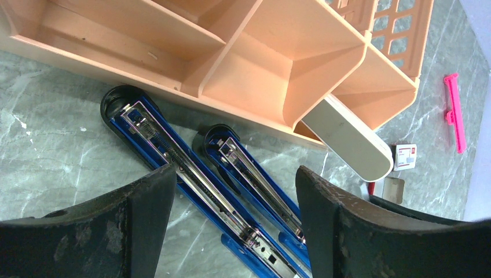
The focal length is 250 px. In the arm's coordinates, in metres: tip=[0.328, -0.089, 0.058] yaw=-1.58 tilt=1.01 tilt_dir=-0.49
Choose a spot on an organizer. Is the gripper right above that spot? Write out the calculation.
Organizer: pixel (244, 59)
Going straight down, the gripper lands at: (207, 163)
Error right in the picture ≈ 0.022 m
Error up in the picture ≈ 0.074 m
Picture right, in the arm's axes = (cos(yaw), sin(yaw)) = (cos(-1.58), sin(-1.58)) = (-0.009, -1.000)
Picture up, in the arm's axes = (-sin(yaw), cos(yaw)) = (1.000, -0.009)
Move = error right × picture right + error up × picture up = 0.022 × (-0.009, -1.000) + 0.074 × (1.000, -0.009) = (0.074, -0.023) m
Target = tip + move = (0.328, -0.089) + (0.074, -0.023) = (0.402, -0.112) m
Length of the move = √(0.074² + (-0.023)²) = 0.077 m
Lined up (within 0.02 m)? 0.077 ≥ 0.02, so no
